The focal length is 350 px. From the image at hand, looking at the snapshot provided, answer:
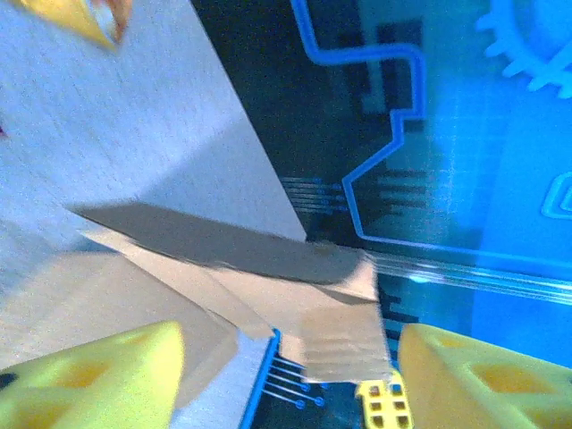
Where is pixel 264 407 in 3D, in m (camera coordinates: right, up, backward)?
(-0.049, -0.433, -0.774)

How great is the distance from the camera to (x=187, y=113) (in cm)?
48.0

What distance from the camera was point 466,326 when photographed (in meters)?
0.739

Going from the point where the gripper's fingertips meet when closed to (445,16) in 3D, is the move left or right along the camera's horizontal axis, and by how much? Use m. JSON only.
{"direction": "right", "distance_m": 0.177}

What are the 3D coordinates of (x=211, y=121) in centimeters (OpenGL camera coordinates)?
(-11.3, 14.1, -52.7)

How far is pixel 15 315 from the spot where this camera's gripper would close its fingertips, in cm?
33.4

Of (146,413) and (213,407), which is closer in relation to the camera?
(146,413)

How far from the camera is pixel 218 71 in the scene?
530 mm

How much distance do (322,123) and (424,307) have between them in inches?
19.38

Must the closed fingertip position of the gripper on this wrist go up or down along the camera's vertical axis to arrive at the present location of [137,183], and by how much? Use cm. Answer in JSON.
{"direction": "up", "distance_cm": 7.1}

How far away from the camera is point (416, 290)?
0.817 m

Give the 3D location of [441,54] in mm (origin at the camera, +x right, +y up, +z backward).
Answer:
(189, 194, -421)

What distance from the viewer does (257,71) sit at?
0.526 m

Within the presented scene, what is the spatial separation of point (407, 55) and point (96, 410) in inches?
18.92

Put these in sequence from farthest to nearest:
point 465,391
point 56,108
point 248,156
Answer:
point 248,156 > point 56,108 > point 465,391

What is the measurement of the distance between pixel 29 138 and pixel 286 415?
71.1 cm

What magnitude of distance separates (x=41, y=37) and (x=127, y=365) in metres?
0.357

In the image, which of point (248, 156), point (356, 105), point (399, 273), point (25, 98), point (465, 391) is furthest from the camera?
point (399, 273)

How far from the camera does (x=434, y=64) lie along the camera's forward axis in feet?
1.423

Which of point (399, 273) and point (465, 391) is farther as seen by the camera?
point (399, 273)

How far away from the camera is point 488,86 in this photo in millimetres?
433

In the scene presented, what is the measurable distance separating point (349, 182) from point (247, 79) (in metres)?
0.274

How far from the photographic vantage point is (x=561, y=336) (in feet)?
2.212

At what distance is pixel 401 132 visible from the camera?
0.540 meters

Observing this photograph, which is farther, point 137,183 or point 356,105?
point 356,105

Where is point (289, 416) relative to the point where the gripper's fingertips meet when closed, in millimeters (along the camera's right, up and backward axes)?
(6, -404, -656)

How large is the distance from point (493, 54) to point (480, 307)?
554mm
